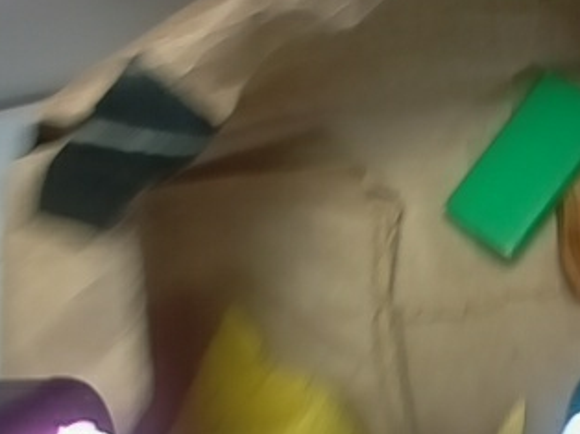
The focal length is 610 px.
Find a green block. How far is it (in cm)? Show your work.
Position in the image: (560, 124)
Edge pixels: (495, 136), (564, 189)
Span in pixels = √((564 - 495)² + (189 - 136)²) = 87 px
Real span ≈ 2.9 cm
Depth = focal length · real span / span in pixels = 610 · 2.9 / 87 = 20.3 cm
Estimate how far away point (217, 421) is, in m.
0.196
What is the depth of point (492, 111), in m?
0.219
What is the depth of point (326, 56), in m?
0.194
